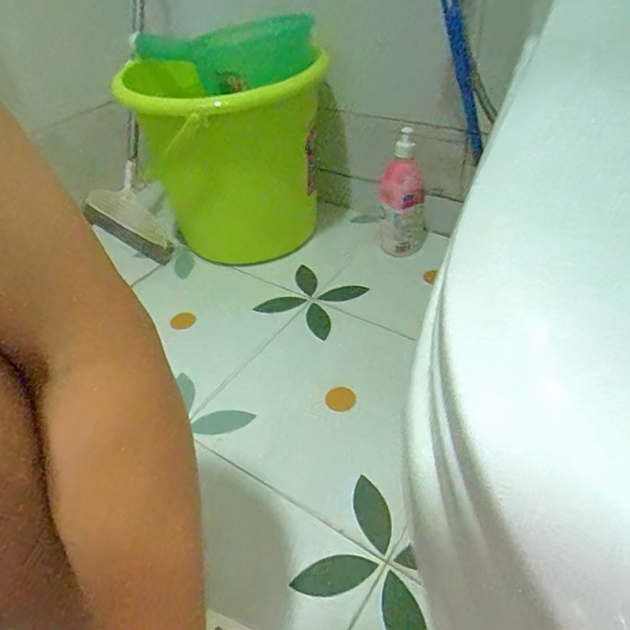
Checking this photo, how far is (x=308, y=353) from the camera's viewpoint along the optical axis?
72.9cm

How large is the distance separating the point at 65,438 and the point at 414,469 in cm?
17.7

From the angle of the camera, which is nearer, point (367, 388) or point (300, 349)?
point (367, 388)

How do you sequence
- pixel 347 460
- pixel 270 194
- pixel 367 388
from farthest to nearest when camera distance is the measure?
1. pixel 270 194
2. pixel 367 388
3. pixel 347 460

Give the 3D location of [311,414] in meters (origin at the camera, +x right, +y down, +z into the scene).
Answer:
(-0.005, 0.131, 0.644)

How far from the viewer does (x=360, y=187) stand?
92.6cm

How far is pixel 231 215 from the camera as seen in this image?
2.954ft

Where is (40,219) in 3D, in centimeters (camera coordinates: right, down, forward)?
(-12.0, -4.2, 21.4)

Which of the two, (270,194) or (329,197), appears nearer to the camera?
(270,194)

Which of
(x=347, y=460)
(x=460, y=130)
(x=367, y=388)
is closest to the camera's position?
(x=347, y=460)

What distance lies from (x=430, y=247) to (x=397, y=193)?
10.8 cm

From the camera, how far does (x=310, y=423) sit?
0.634 m

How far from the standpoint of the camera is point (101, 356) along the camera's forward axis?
244mm

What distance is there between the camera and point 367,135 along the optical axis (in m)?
0.882

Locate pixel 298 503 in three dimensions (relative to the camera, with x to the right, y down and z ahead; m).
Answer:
(-0.019, 0.213, 0.553)

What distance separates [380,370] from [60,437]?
0.486 m

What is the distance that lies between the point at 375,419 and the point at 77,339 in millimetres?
449

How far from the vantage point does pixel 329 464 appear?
0.587 metres

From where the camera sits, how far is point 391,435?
603 mm

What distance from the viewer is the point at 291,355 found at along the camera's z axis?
0.728m

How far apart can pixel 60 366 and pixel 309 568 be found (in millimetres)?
373

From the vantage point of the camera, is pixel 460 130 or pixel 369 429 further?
pixel 460 130

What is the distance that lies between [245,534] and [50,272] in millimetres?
400
